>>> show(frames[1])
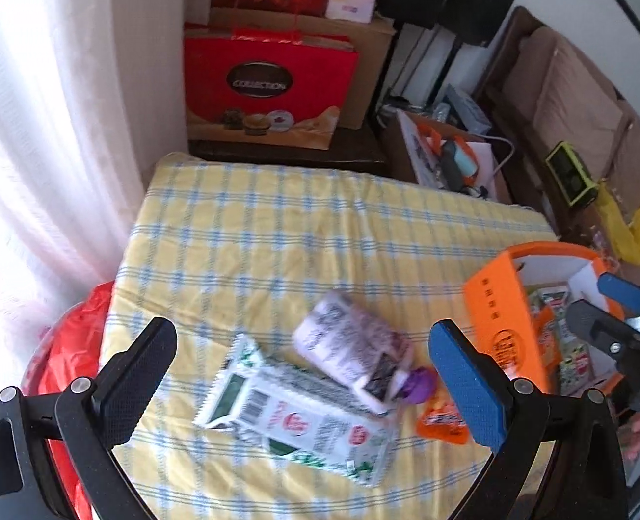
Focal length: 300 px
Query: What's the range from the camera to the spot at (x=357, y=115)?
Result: 64.6 cm
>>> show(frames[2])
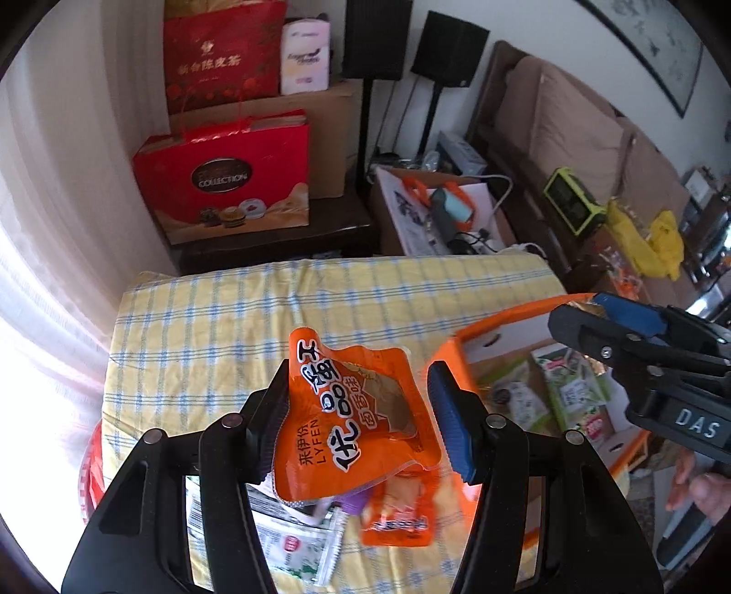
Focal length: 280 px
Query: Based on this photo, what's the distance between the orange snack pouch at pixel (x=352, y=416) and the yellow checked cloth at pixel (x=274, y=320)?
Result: 19.3 cm
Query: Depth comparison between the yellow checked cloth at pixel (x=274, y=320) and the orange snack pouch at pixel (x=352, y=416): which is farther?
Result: The yellow checked cloth
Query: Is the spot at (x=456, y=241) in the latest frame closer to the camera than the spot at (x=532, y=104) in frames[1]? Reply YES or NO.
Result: YES
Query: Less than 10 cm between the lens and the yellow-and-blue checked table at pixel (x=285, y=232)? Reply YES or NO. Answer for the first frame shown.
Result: NO
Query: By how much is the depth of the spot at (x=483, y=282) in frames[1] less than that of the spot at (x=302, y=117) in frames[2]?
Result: 14.6 cm
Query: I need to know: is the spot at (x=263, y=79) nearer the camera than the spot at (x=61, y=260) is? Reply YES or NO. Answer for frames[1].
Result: NO
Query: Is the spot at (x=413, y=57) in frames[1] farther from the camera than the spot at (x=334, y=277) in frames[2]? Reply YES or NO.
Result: YES
